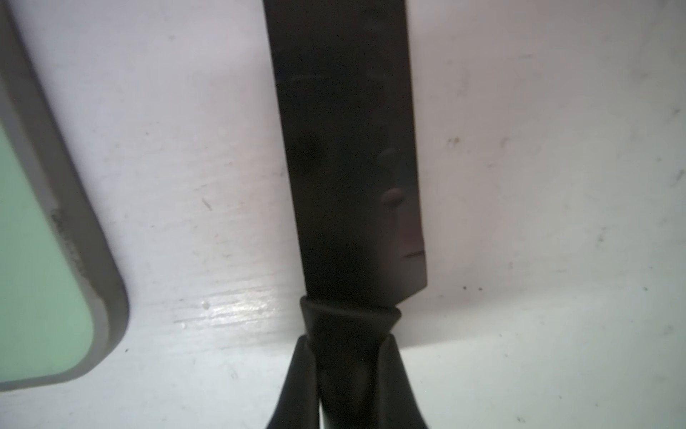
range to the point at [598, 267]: 8.7 cm
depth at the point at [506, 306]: 9.0 cm
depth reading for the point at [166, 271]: 8.1 cm
